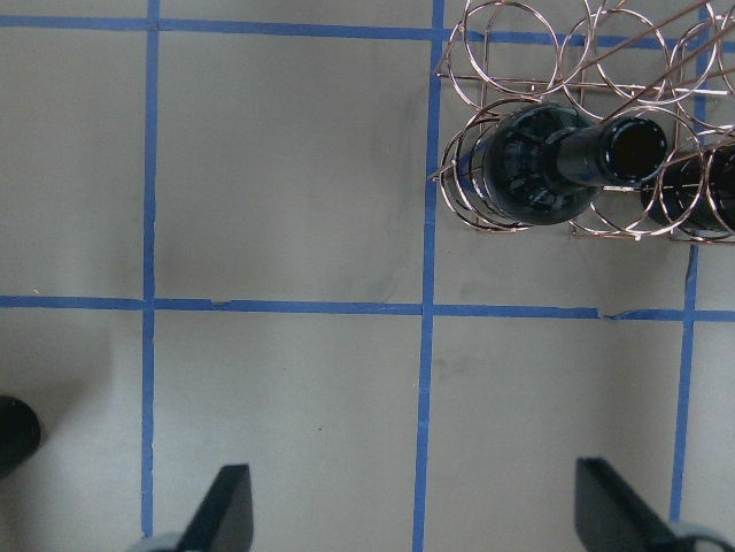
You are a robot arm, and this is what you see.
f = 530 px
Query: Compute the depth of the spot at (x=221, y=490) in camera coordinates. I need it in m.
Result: 0.13
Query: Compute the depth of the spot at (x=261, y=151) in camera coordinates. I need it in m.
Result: 0.46
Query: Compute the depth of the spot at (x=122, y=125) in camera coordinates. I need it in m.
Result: 0.45
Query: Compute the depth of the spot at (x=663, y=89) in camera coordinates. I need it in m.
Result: 0.42
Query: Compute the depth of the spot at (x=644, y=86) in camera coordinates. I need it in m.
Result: 0.46
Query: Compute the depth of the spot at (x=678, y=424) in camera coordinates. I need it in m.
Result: 0.48
